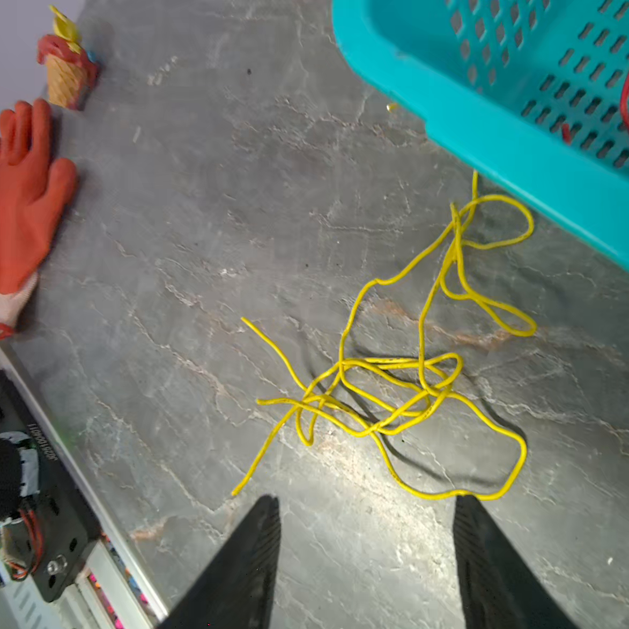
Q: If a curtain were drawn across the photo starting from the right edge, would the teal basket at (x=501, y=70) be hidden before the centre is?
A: yes
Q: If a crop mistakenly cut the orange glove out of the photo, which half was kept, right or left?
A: right
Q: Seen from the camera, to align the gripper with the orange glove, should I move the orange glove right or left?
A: right
